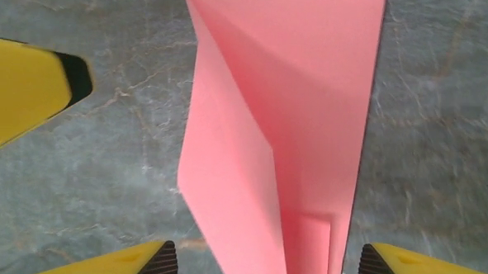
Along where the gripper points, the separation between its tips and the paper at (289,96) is 7.0 centimeters.
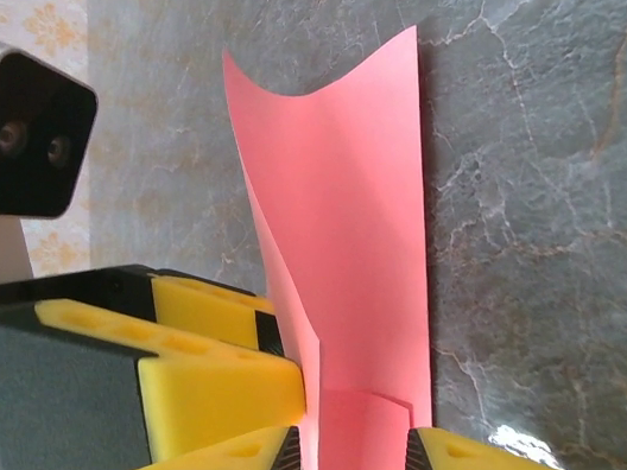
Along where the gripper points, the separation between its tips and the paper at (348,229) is 6.2 centimeters.
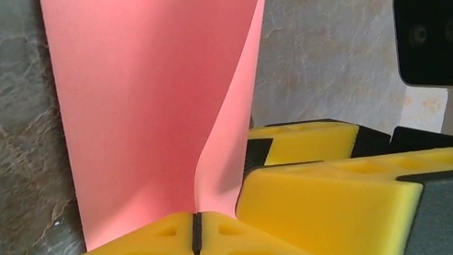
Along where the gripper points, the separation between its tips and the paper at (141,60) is 2.4 centimeters.
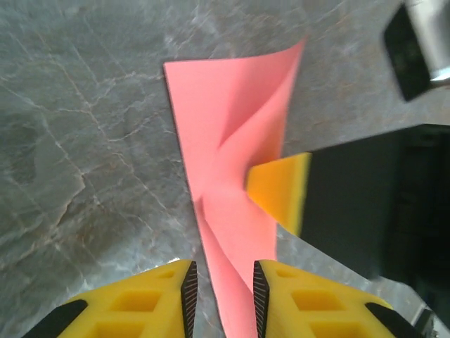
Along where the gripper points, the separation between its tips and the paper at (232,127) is 6.4 centimeters.
